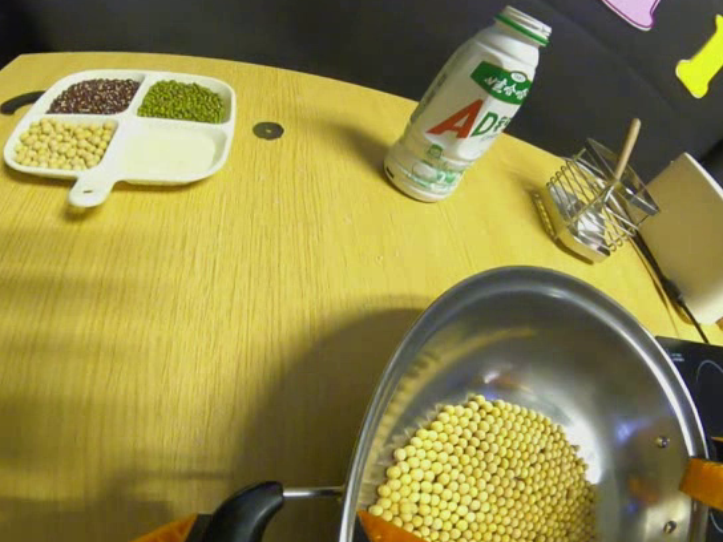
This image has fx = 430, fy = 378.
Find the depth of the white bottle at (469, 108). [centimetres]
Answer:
~28.0 centimetres
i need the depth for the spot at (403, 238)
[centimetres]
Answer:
~31.7 centimetres
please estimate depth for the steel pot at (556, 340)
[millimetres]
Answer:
~243 millimetres
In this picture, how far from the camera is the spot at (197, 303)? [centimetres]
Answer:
~21.1 centimetres
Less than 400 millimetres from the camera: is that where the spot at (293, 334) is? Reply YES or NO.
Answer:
YES
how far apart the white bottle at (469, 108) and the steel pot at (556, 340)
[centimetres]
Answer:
~18.5 centimetres
